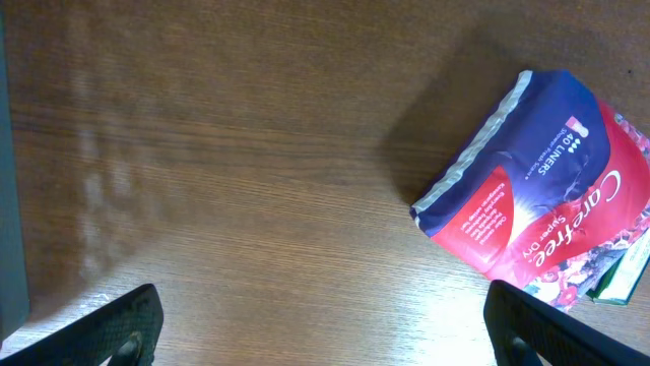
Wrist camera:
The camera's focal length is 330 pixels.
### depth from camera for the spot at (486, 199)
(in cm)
20.9 cm, roughly.

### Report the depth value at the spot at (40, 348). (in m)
Around 0.061 m.

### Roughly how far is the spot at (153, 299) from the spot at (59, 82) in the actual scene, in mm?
Roughly 234 mm.

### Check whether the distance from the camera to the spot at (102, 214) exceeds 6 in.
Yes.

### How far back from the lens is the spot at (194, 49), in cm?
23.7 cm or so.

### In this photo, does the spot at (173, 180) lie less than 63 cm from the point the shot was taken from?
Yes.

